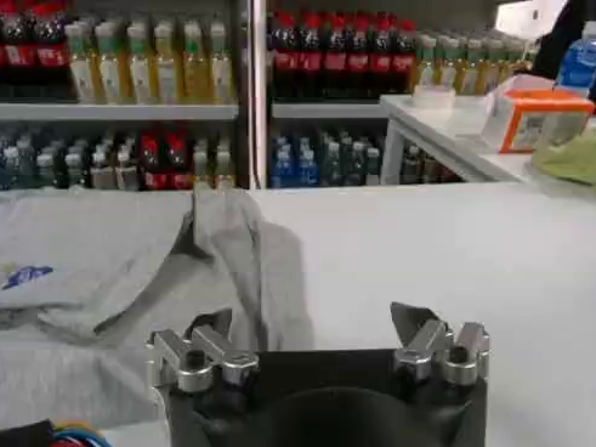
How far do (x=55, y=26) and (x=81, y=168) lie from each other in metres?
0.370

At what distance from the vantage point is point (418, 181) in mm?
1356

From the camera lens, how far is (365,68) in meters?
1.182

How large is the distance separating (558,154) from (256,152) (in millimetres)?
743

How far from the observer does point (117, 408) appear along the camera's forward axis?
0.224 m

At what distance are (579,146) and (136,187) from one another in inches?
43.47

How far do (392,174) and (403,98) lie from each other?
204 mm

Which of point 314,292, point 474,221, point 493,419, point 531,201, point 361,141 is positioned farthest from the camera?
point 361,141

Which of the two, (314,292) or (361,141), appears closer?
(314,292)

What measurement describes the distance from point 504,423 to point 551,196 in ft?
1.303

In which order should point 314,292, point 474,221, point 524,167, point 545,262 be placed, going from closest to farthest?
point 314,292 < point 545,262 < point 474,221 < point 524,167

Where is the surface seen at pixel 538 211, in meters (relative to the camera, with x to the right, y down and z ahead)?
(0.291, -0.014, 0.479)

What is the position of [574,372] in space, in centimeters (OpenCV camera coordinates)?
(18.6, 10.0, 26.2)

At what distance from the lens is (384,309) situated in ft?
1.018

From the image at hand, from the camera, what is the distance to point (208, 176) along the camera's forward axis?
1238mm

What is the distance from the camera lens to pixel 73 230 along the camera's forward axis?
388mm

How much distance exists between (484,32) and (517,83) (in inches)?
32.87

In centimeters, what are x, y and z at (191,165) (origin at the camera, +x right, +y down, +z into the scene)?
(-32.5, -17.5, 123.3)

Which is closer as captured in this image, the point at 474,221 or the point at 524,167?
the point at 474,221

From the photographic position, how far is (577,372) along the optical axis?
262 mm

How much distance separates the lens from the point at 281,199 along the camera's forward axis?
46.9 cm

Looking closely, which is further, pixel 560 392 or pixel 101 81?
pixel 101 81

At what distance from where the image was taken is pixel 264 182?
1.167m
